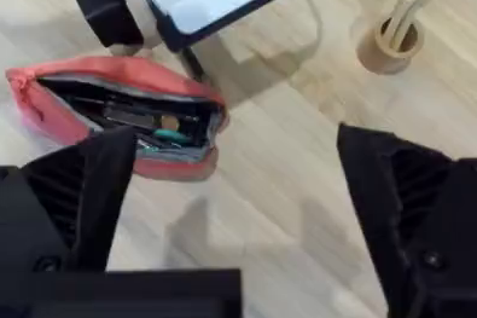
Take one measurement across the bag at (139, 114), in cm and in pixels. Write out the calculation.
Physical span ≈ 20.2 cm
Edge pixels: (22, 67), (213, 145)
Span in the image = √((213 − 22)² + (145 − 67)²) = 206 px
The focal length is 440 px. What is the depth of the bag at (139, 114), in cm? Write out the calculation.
Depth = focal length × physical span ÷ span in the image = 440 × 20.2 ÷ 206 = 43.1 cm
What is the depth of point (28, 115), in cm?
45.2
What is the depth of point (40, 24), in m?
0.53
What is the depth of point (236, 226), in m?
0.49
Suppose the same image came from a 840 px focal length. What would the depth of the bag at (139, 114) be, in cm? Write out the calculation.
Depth = focal length × physical span ÷ span in the image = 840 × 20.2 ÷ 206 = 82.4 cm
